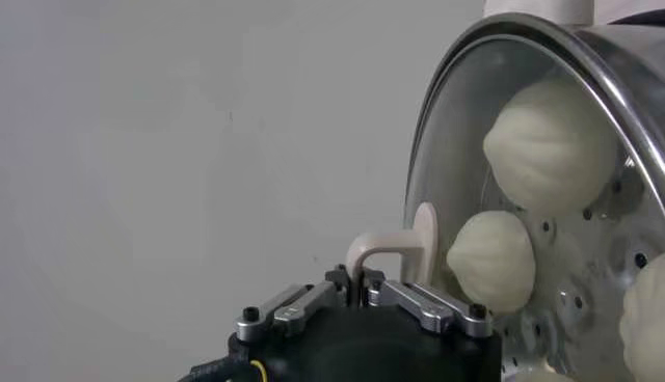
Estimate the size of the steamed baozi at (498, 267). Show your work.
Physical span ≈ 6.9 cm
Edges: (471, 218), (520, 306)
Span in the image = √((520 - 471)² + (306 - 218)²) = 101 px
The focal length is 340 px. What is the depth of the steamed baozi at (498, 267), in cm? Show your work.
Depth = focal length × physical span / span in the image = 340 × 6.9 / 101 = 23.2 cm
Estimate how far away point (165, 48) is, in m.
0.524
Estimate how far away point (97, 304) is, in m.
0.559
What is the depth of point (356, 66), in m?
0.521
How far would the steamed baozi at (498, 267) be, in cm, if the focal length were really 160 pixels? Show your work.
Depth = focal length × physical span / span in the image = 160 × 6.9 / 101 = 10.9 cm
